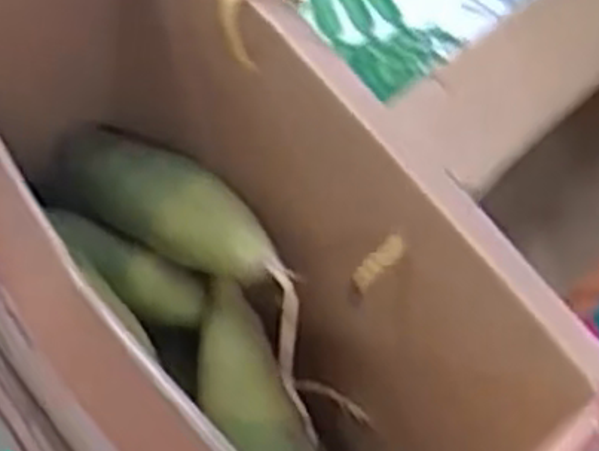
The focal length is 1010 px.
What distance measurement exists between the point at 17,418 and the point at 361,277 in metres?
0.304

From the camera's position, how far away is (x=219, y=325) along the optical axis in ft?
1.916

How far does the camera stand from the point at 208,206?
0.567m

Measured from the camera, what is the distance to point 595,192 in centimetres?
99.2

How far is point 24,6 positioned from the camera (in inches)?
20.93

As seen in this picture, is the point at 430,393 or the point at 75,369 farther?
the point at 430,393

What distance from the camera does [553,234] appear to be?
0.951 metres

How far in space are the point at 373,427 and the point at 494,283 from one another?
167 millimetres

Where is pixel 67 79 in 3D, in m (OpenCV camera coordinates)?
(-0.134, -0.084, 0.576)

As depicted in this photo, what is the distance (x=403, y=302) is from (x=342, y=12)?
0.388 metres

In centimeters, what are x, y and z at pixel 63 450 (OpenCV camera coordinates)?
(-15.1, 14.4, 63.2)

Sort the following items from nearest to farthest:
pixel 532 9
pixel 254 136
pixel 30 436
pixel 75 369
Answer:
pixel 75 369
pixel 254 136
pixel 30 436
pixel 532 9

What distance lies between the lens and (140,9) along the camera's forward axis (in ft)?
1.717

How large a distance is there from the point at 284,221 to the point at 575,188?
494 mm

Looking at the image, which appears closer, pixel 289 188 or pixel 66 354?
pixel 66 354

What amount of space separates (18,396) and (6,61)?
0.233m

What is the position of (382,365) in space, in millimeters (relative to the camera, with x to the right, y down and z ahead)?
(46, 79, 567)

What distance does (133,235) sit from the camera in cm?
61.7

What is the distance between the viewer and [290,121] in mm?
515

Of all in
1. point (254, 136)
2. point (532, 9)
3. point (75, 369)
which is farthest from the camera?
point (532, 9)

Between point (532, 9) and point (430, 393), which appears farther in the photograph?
point (532, 9)

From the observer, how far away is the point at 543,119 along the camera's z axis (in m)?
0.802

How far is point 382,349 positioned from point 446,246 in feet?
0.371
